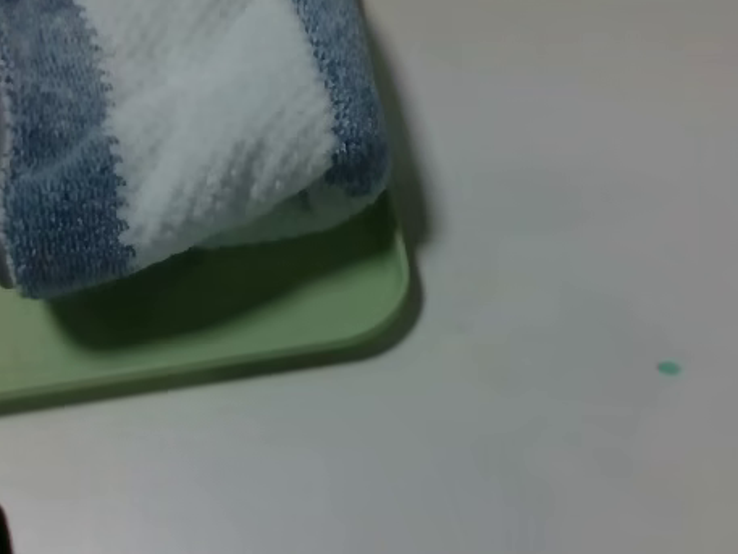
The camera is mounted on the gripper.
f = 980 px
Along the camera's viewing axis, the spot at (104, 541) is 39cm out.
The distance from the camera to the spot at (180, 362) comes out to 43cm.
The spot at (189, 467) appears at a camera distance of 40cm.
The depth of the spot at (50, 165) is 38cm.
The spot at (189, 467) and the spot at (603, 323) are 19cm apart.
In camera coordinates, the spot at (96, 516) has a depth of 39cm.
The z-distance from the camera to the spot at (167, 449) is 41cm.
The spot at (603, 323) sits 42cm from the camera.
